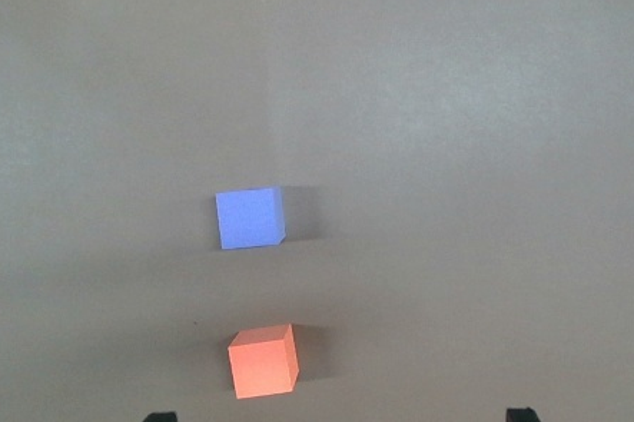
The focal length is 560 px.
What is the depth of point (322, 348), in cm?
66.3
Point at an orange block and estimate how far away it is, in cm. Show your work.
Pixel: (264, 352)
Edges: (258, 329), (269, 394)
Apparent size = sqrt((269 - 258)^2 + (394 - 329)^2) = 66 px
Actual size: about 7.3 cm
Distance = focal length * actual size / apparent size = 560 * 7.3 / 66 = 61.9 cm
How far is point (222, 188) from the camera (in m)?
0.637
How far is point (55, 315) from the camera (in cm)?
65.3
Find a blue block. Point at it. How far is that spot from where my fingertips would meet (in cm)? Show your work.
Where the fingertips would meet: at (343, 419), depth: about 16.4 cm
Blue block: at (251, 215), depth: about 57.6 cm
Ahead = object depth - fingertip depth = 57.6 - 16.4 = 41.2 cm
Right of the fingertips: about -12.3 cm
Down from the fingertips: about -6.3 cm
Straight-line distance = sqrt(ahead^2 + right^2 + down^2) = sqrt(41.2^2 + (-12.3)^2 + (-6.3)^2) = 43.5 cm
